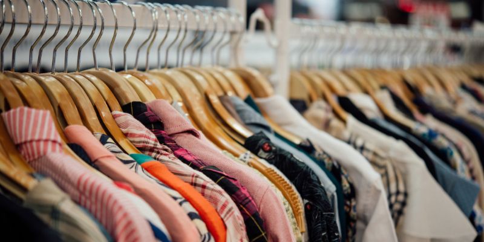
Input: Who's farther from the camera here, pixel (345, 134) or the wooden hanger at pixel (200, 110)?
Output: Pixel (345, 134)
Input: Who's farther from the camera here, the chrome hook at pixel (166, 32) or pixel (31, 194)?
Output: The chrome hook at pixel (166, 32)
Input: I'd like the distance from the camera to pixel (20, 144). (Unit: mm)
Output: Roughly 1109 millimeters
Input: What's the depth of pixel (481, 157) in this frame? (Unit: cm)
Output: Roughly 179 centimeters
